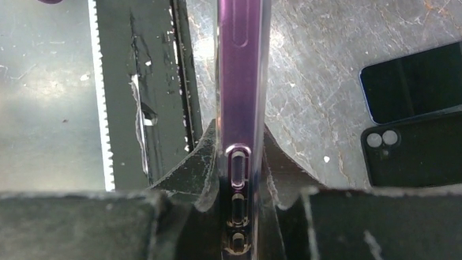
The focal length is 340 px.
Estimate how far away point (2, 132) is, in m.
0.513
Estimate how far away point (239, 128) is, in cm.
7.7
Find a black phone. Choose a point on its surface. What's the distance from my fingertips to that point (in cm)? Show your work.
Where the fingertips would meet: at (240, 128), depth ≈ 14.9 cm
Black phone: at (447, 77), depth ≈ 38.2 cm
Ahead = object depth - fingertip depth = 38.2 - 14.9 = 23.3 cm
Right of the fingertips ≈ 23.0 cm
Down from the fingertips ≈ -3.0 cm
Total distance = √(ahead² + right² + down²) = √(23.3² + 23.0² + (-3.0)²) = 32.9 cm
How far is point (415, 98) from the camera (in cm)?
38.8
